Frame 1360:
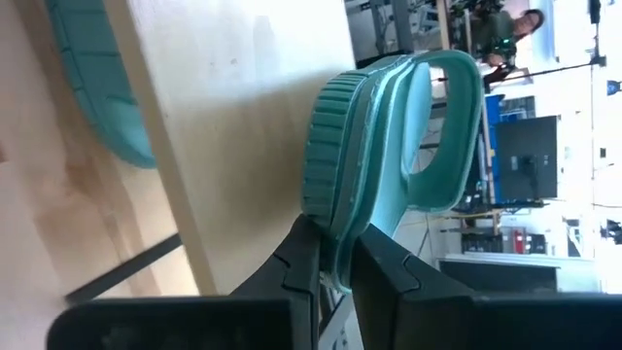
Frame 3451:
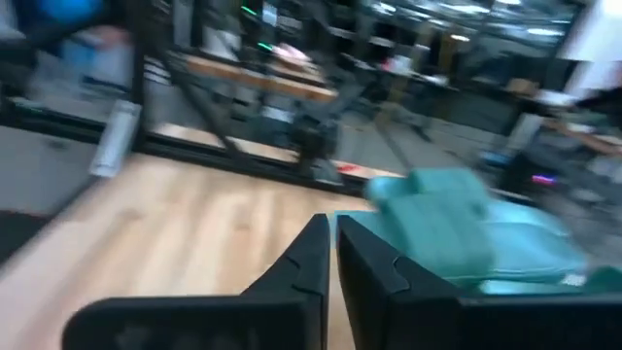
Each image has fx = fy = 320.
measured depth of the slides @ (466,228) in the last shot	28.5 cm
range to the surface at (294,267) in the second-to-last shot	6.8 cm
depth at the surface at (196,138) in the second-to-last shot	11.7 cm
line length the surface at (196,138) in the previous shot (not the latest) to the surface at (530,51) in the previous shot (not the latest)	437.9 cm
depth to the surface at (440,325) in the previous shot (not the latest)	4.9 cm
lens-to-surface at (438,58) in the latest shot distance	432.6 cm
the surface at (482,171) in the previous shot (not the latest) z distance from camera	265.5 cm
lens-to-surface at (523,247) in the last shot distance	32.3 cm
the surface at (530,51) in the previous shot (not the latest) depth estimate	346.7 cm
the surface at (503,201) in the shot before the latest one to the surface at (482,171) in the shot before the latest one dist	31.0 cm
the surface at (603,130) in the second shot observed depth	297.9 cm
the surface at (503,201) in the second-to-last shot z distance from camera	264.6 cm
